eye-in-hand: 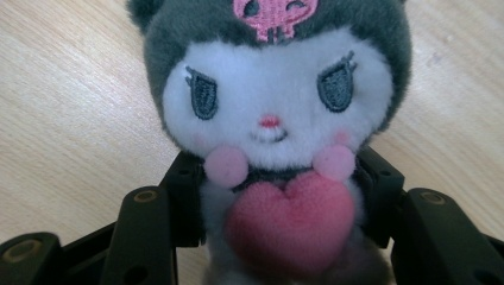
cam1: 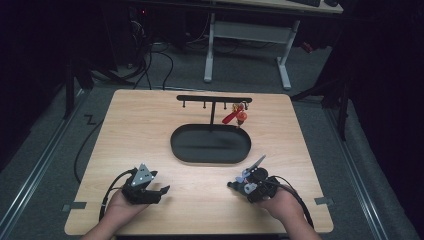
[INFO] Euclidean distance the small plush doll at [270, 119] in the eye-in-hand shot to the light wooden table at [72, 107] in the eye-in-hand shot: 9.0 cm
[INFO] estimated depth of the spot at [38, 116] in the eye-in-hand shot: 10.7 cm
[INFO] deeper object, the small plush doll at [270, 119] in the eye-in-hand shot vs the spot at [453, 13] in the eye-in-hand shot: the spot at [453, 13] in the eye-in-hand shot
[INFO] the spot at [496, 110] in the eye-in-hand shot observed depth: 10.8 cm
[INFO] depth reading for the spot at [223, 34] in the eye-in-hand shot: 5.7 cm
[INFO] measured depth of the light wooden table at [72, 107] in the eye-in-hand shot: 10.6 cm
